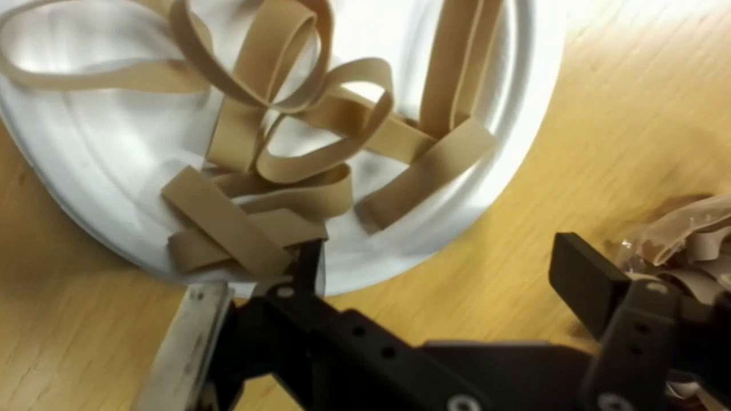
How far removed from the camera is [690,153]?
0.198 meters

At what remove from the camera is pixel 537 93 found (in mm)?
157

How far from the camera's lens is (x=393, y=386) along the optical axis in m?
0.077

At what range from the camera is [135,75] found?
0.417 feet

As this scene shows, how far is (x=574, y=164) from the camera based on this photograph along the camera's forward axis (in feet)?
0.610

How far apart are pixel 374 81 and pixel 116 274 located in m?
0.122

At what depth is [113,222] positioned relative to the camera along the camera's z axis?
14.6 centimetres

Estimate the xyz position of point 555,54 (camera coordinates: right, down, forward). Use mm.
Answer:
(68, -55, 151)

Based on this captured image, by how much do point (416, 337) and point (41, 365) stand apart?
165 mm

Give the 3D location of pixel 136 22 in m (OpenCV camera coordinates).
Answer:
(-0.068, -0.055, 0.124)

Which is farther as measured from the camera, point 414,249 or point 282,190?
point 414,249

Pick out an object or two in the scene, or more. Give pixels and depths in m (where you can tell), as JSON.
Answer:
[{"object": "rubber bands", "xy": [325, 197]}, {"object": "small plate", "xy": [382, 263], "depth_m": 0.183}]

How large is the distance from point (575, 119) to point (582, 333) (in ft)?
0.445

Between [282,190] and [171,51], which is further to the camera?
[282,190]

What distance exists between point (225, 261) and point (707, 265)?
0.217 metres

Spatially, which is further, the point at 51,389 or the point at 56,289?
the point at 51,389

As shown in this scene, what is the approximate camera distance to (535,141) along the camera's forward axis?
0.176 metres

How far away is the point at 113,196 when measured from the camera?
0.470 ft
